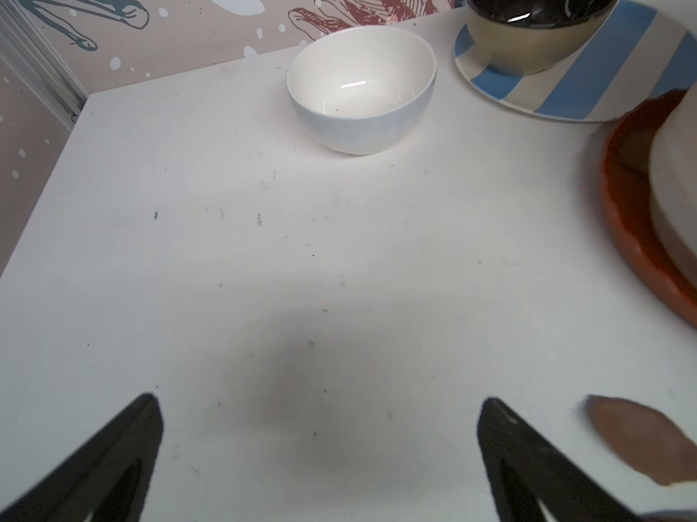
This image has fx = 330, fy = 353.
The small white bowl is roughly 112 mm across.
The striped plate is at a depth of 287 mm.
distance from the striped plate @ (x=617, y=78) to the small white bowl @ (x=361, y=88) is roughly 225 mm
